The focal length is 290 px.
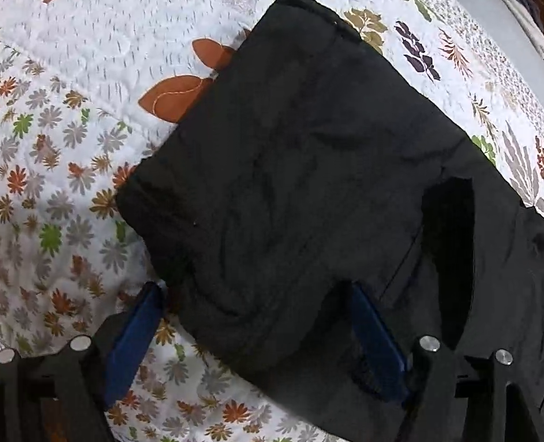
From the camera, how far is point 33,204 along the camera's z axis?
0.100 meters

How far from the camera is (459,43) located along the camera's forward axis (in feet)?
1.083

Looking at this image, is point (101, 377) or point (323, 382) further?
point (323, 382)

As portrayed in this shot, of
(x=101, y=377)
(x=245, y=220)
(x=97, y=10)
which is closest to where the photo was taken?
(x=101, y=377)

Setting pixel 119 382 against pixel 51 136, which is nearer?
pixel 119 382

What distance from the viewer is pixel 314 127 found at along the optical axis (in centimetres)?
11.2

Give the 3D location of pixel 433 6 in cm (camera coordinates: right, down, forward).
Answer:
(28.5, -36.2, 32.9)

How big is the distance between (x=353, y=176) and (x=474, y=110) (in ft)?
0.998

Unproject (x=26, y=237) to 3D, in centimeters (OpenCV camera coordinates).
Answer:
(-11.6, 0.9, 9.8)

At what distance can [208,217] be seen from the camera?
0.093m

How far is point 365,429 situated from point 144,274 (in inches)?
5.48

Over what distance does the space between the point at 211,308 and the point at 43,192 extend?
95 millimetres

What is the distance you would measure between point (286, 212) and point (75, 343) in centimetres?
8.5

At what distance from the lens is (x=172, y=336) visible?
117mm

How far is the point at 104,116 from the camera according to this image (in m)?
0.117

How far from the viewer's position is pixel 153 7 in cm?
13.7

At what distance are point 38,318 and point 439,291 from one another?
0.202m

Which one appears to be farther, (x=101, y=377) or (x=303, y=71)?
(x=303, y=71)

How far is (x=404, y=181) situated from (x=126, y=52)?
0.535ft

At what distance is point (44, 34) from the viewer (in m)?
0.106

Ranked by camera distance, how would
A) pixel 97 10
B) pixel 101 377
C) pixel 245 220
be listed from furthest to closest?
pixel 97 10 → pixel 245 220 → pixel 101 377

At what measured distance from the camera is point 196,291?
3.69 inches

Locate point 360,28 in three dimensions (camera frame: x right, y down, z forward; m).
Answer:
(0.086, -0.178, 0.215)
